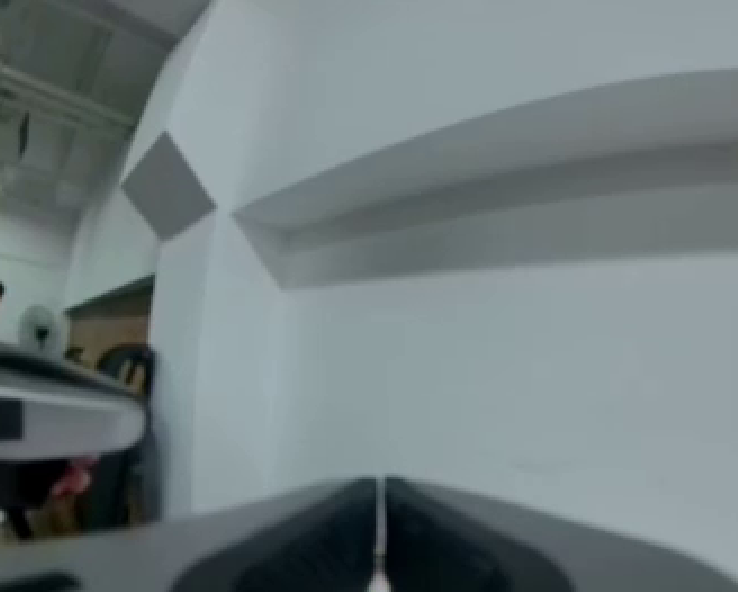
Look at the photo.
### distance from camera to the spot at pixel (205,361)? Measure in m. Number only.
0.648

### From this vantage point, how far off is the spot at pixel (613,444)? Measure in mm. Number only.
351

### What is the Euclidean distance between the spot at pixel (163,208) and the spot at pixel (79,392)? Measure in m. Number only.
0.839

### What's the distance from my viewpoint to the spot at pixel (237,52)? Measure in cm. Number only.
73.5

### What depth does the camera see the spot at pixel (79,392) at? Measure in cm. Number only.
12.2

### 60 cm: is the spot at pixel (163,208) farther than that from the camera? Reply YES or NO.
YES

